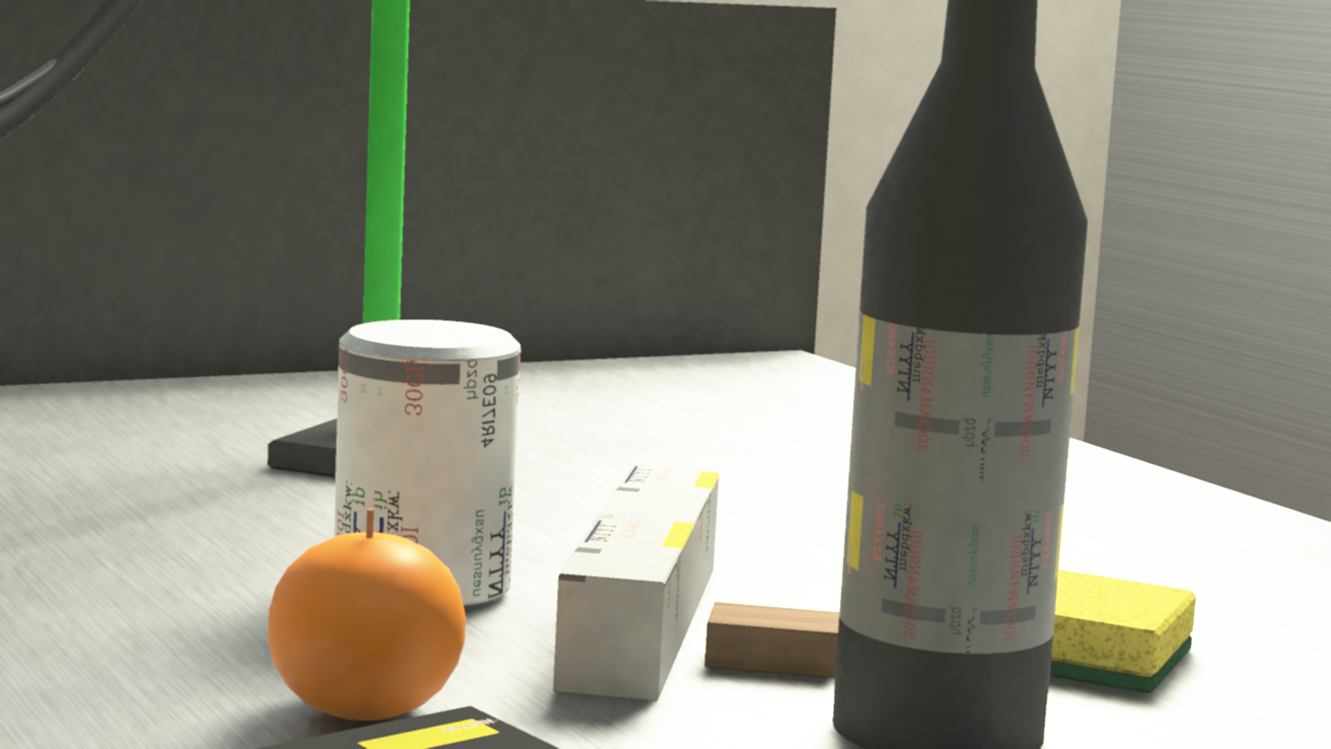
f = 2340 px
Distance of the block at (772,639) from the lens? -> approximately 35.1 in
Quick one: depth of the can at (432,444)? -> approximately 36.7 in
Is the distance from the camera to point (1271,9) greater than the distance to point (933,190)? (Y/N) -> Y
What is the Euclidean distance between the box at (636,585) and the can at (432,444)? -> approximately 5.0 in
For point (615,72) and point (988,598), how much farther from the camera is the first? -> approximately 28.6 in
